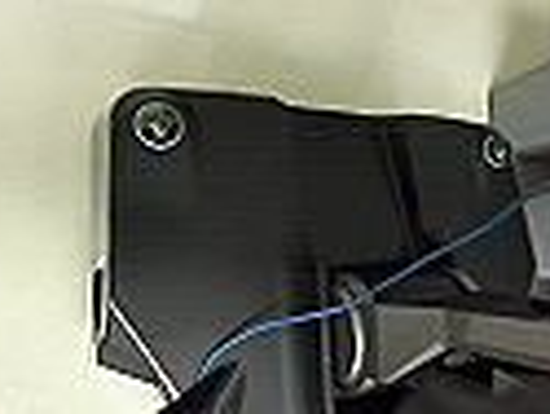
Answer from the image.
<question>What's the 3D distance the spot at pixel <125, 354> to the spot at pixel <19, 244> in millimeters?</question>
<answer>350 mm.</answer>
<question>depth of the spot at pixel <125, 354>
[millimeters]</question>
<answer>431 mm.</answer>
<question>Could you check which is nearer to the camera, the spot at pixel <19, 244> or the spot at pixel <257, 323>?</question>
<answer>The spot at pixel <257, 323>.</answer>
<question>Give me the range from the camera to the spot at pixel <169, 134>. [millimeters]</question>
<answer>465 mm.</answer>
